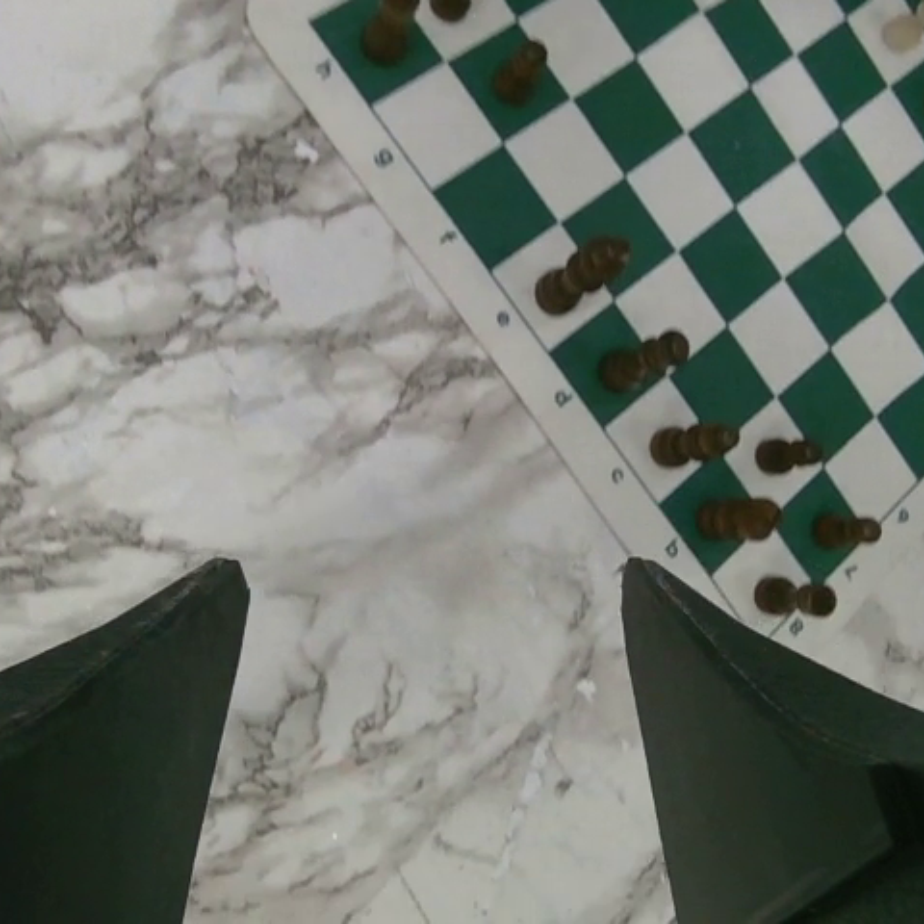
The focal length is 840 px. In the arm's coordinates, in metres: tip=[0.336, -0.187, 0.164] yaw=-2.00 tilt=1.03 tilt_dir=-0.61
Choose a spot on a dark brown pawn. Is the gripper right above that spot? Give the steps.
Dark brown pawn: at (630, 366)
Going straight down, the gripper lands at: (320, 581)
Offset right in the image ≈ 0.109 m
Offset up in the image ≈ 0.079 m
Image right, in the arm's axes = (cos(yaw), sin(yaw)) = (cos(-2.00), sin(-2.00)) = (-0.416, -0.909)
Image up, in the arm's axes = (-sin(yaw), cos(yaw)) = (0.909, -0.416)
Move = offset right × image right + offset up × image up = 0.109 × (-0.416, -0.909) + 0.079 × (0.909, -0.416) = (0.026, -0.132) m
New position = tip + move = (0.336, -0.187) + (0.026, -0.132) = (0.362, -0.319) m
Distance to move = √(0.026² + (-0.132)²) = 0.135 m
Lined up (within 0.02 m)? 0.135 ≥ 0.02, so no
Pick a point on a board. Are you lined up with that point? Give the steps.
Board: at (720, 135)
Going straight down, the gripper lands at: (320, 581)
Offset right in the image ≈ 0.162 m
Offset up in the image ≈ 0.187 m
Image right, in the arm's axes = (cos(yaw), sin(yaw)) = (cos(-2.00), sin(-2.00)) = (-0.416, -0.909)
Image up, in the arm's axes = (-sin(yaw), cos(yaw)) = (0.909, -0.416)
Move = offset right × image right + offset up × image up = 0.162 × (-0.416, -0.909) + 0.187 × (0.909, -0.416) = (0.103, -0.225) m
New position = tip + move = (0.336, -0.187) + (0.103, -0.225) = (0.439, -0.412) m
Distance to move = √(0.103² + (-0.225)²) = 0.247 m
Lined up (within 0.02 m)? 0.247 ≥ 0.02, so no
